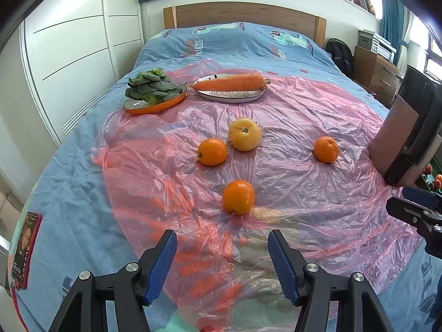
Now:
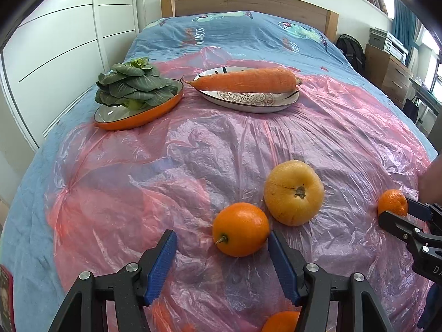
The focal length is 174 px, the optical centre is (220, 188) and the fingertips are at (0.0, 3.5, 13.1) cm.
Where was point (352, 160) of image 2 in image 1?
[294, 124]
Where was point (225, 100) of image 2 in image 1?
[215, 96]
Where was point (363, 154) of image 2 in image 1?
[306, 121]
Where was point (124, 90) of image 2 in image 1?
[148, 89]
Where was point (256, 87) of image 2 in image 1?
[233, 87]
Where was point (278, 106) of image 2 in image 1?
[248, 98]
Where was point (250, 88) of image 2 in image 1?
[230, 88]
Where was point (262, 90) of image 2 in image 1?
[237, 89]
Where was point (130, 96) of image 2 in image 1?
[152, 93]
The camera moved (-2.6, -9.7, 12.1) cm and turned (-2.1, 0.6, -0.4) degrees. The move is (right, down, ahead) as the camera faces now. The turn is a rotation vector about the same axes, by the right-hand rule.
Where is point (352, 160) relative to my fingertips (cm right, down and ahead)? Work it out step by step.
Same point in image 1: (294, 124)
Lens distortion: too large to triangulate
Depth by eye ≈ 17.1 cm
Right of the camera ≈ 16.6 cm
Down from the camera ≈ -3.5 cm
From the fingertips = (right, down, depth) - fingertips = (16.6, -3.5, 17.1) - (0.0, 3.5, 13.1) = (16.6, -7.0, 4.0) cm
Would the fingertips close on that exact spot? no
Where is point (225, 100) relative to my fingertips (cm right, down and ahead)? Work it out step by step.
Same point in image 1: (215, 96)
Lens distortion: too large to triangulate
Depth by eye ≈ 22.2 cm
Right of the camera ≈ 0.7 cm
Down from the camera ≈ -12.4 cm
From the fingertips = (right, down, depth) - fingertips = (0.7, -12.4, 22.2) - (0.0, 3.5, 13.1) = (0.7, -15.9, 9.1) cm
Would the fingertips close on that exact spot? no
